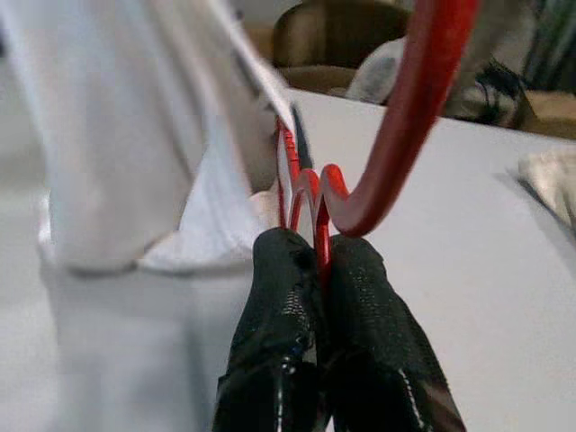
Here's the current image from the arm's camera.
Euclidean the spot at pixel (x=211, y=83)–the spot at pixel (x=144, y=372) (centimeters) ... 15.9
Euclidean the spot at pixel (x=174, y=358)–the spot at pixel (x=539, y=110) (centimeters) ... 119.9
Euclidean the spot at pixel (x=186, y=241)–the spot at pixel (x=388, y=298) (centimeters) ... 18.4
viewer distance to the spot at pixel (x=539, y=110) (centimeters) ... 103.5
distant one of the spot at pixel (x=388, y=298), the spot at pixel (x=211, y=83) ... spot at pixel (x=211, y=83)
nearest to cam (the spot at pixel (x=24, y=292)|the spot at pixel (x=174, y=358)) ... spot at pixel (x=174, y=358)
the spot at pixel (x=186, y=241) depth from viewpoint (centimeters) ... 23.0
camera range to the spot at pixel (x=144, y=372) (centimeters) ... 20.1
